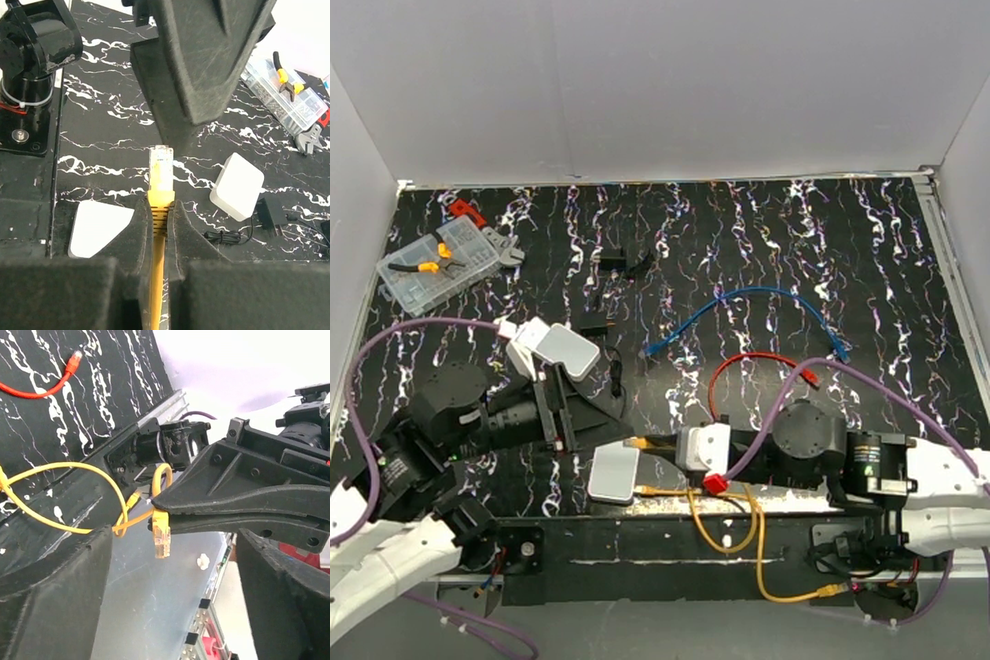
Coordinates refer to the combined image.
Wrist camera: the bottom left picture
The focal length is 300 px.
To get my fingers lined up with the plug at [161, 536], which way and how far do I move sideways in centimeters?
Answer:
Left by 0.7 centimeters
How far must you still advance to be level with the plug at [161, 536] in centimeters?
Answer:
1.1 centimeters
